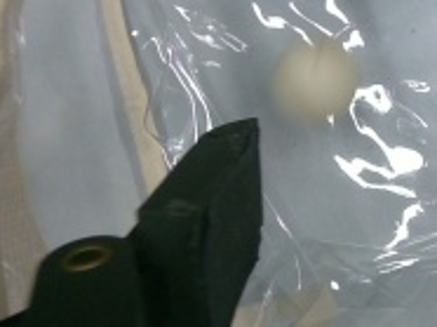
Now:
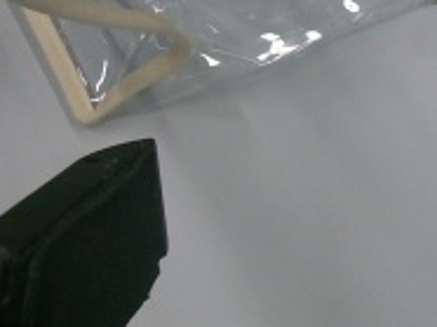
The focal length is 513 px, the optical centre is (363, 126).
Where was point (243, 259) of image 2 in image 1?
out of view
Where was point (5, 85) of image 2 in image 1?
hidden
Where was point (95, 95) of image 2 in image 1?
hidden
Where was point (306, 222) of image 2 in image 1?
out of view
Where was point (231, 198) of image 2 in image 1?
out of view
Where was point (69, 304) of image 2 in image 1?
on the gripper
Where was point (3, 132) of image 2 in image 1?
out of view
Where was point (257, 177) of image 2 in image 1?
out of view
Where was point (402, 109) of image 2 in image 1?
out of view
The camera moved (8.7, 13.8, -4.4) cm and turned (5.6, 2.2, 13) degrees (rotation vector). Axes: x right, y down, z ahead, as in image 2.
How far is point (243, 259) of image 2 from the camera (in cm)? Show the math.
Match in image 1: out of view, so can't triangulate
Estimated depth ≈ 25.3 cm
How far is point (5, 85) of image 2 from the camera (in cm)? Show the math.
Match in image 1: hidden, so can't triangulate
Estimated depth ≈ 26.4 cm
